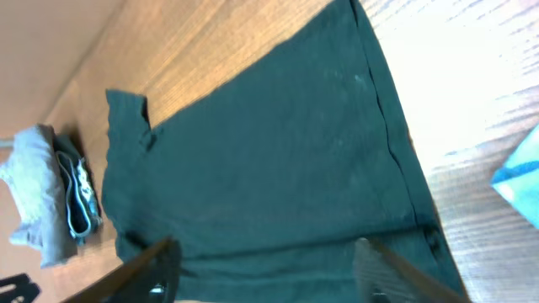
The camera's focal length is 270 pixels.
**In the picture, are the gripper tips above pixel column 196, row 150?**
no

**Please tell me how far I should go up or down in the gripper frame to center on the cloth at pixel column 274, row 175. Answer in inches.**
down 3.2 inches

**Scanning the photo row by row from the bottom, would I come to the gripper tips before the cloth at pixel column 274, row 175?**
yes

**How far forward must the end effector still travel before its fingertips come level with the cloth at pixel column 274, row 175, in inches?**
approximately 7.7 inches

